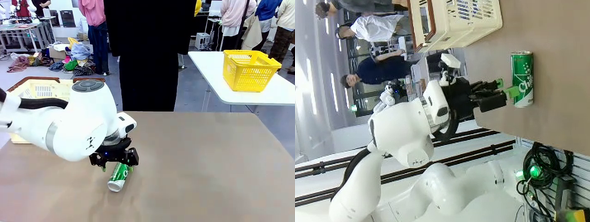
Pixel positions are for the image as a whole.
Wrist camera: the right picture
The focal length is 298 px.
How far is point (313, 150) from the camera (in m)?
4.353
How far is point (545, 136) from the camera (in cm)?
72.6
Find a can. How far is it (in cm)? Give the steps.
Position in the image: (522, 79)
Opposite edges: (522, 51), (522, 106)
Size in pixels = 106 − 51 = 55 px
True size ≈ 13.7 cm
Depth = focal length × true size ÷ size in pixels = 298 × 13.7 ÷ 55 = 74.2 cm
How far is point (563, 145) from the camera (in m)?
0.658
